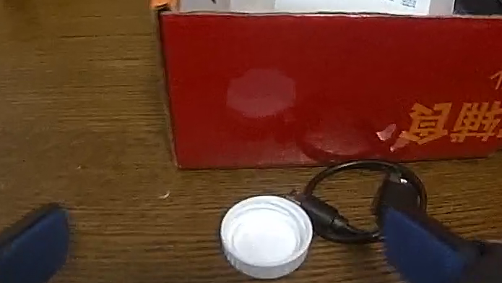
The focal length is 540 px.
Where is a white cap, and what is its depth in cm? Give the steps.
Pixel: (264, 237)
Endpoints: (220, 237), (313, 237)
Size in the image = 313 − 220 = 93 px
Real size ≈ 3.1 cm
Distance from the camera = focal length × real size ÷ size in the image = 540 × 3.1 ÷ 93 = 18.0 cm
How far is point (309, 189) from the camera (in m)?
0.198
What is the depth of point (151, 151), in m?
0.220
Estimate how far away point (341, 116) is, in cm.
19.1
